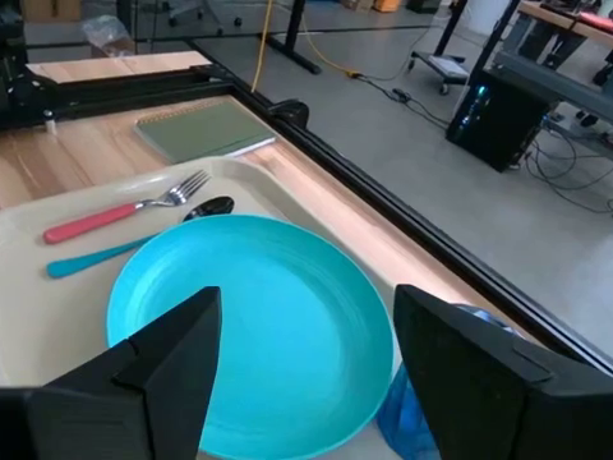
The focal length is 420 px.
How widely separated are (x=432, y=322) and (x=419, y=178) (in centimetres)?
252.9

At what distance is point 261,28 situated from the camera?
3.633m

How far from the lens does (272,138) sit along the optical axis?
25.57 inches

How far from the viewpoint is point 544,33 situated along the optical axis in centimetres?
290.4

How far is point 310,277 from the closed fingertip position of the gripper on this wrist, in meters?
0.337

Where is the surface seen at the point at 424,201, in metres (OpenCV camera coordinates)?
(0.639, -0.156, 2.336)

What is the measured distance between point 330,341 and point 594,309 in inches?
83.82

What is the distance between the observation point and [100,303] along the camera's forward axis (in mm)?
363

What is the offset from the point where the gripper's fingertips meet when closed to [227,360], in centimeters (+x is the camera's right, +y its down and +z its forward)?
(-7.0, 9.4, 24.5)

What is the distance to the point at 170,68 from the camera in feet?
2.407

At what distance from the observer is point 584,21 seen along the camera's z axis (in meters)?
2.607

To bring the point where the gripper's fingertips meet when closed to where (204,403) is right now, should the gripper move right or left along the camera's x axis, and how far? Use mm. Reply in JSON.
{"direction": "left", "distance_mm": 24}

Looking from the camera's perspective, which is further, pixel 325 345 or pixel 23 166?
pixel 23 166

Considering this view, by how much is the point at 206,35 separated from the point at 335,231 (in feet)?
10.533

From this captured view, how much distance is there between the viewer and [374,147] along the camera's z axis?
2.654 meters

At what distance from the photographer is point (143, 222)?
0.449 metres

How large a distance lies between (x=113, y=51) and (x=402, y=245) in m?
2.232

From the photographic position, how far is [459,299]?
0.503 m

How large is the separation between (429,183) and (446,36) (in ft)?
7.171

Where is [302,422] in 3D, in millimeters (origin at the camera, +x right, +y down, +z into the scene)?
(-4, 154, 332)

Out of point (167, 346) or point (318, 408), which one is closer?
point (167, 346)

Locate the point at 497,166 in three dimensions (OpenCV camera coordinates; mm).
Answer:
(1251, -416, 2850)

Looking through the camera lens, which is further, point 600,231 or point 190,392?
point 600,231

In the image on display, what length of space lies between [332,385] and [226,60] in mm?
3053

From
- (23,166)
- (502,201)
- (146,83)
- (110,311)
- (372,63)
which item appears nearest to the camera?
(110,311)

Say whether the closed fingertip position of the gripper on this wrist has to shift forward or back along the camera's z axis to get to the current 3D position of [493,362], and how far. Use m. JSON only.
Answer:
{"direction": "back", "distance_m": 0.041}

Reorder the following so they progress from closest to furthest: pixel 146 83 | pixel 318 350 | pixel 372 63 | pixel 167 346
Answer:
1. pixel 167 346
2. pixel 318 350
3. pixel 146 83
4. pixel 372 63
